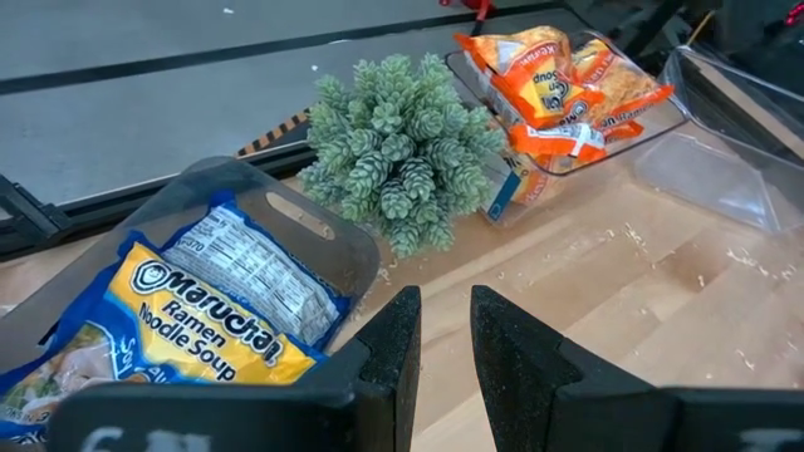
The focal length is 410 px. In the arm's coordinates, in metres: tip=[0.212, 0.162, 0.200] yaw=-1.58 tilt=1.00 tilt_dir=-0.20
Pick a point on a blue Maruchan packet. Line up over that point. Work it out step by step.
Blue Maruchan packet: at (224, 249)
Where the gripper would land: (332, 433)
Offset right in the picture ~ -0.090 m
Offset up in the picture ~ 0.099 m
Picture right, in the arm's axes = (cos(yaw), sin(yaw)) = (cos(-1.58), sin(-1.58)) = (-0.009, -1.000)
Picture up, in the arm's axes = (-sin(yaw), cos(yaw)) = (1.000, -0.009)
Move = offset right * picture right + offset up * picture up = -0.090 * (-0.009, -1.000) + 0.099 * (1.000, -0.009) = (0.100, 0.089) m
New position = tip + move = (0.212, 0.162) + (0.100, 0.089) = (0.312, 0.251) m
Distance to move = sqrt(0.100**2 + 0.089**2) = 0.134 m
Lined up already (within 0.02 m)? 0.134 >= 0.02, so no
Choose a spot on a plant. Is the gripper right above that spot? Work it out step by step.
Plant: at (397, 138)
Where the gripper would land: (332, 433)
Offset right in the picture ~ 0.009 m
Offset up in the picture ~ 0.157 m
Picture right, in the arm's axes = (cos(yaw), sin(yaw)) = (cos(-1.58), sin(-1.58)) = (-0.009, -1.000)
Picture up, in the arm's axes = (-sin(yaw), cos(yaw)) = (1.000, -0.009)
Move = offset right * picture right + offset up * picture up = 0.009 * (-0.009, -1.000) + 0.157 * (1.000, -0.009) = (0.157, -0.010) m
New position = tip + move = (0.212, 0.162) + (0.157, -0.010) = (0.369, 0.152) m
Distance to move = sqrt(0.157**2 + (-0.010)**2) = 0.157 m
Lined up (within 0.02 m)? 0.157 >= 0.02, so no
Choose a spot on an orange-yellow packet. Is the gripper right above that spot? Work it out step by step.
Orange-yellow packet: at (523, 60)
Where the gripper would land: (332, 433)
Offset right in the picture ~ 0.117 m
Offset up in the picture ~ 0.277 m
Picture right, in the arm's axes = (cos(yaw), sin(yaw)) = (cos(-1.58), sin(-1.58)) = (-0.009, -1.000)
Picture up, in the arm's axes = (-sin(yaw), cos(yaw)) = (1.000, -0.009)
Move = offset right * picture right + offset up * picture up = 0.117 * (-0.009, -1.000) + 0.277 * (1.000, -0.009) = (0.276, -0.119) m
New position = tip + move = (0.212, 0.162) + (0.276, -0.119) = (0.488, 0.043) m
Distance to move = sqrt(0.276**2 + (-0.119)**2) = 0.301 m
Lined up (within 0.02 m)? 0.301 >= 0.02, so no
